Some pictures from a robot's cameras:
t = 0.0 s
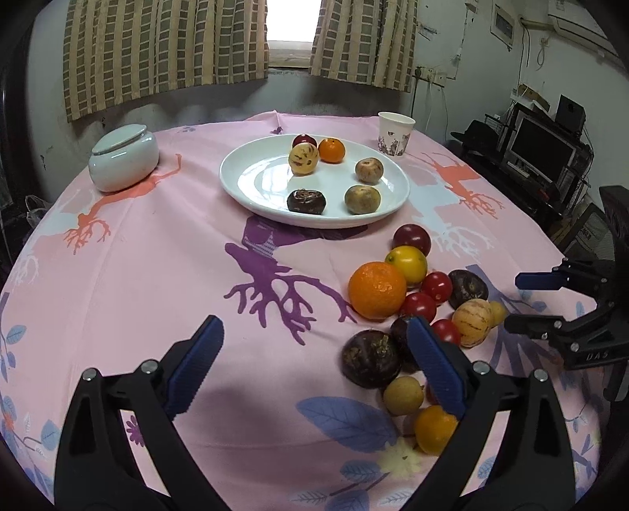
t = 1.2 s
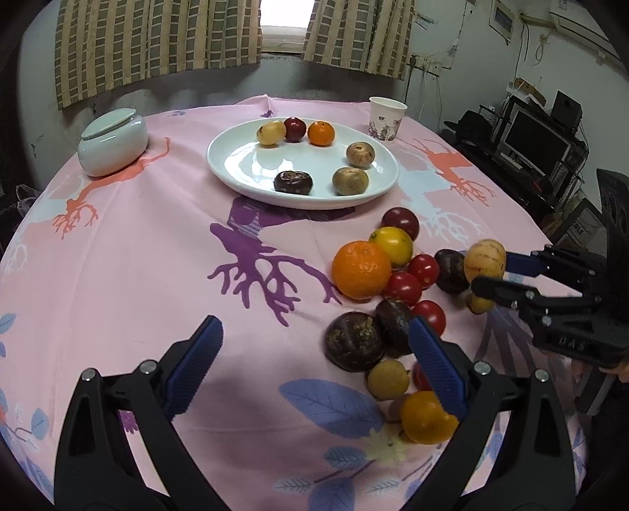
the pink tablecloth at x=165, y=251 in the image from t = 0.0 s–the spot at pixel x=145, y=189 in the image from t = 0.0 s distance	15.8 centimetres
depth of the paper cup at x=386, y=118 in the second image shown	37.7 centimetres
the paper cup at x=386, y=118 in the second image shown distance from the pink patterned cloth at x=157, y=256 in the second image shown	41.2 centimetres
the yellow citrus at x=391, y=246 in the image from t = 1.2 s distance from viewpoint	19.5 centimetres
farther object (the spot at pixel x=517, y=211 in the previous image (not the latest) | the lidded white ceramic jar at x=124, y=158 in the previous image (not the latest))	The spot at pixel x=517, y=211 in the previous image (not the latest)
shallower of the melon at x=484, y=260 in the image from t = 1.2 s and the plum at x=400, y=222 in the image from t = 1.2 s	The melon
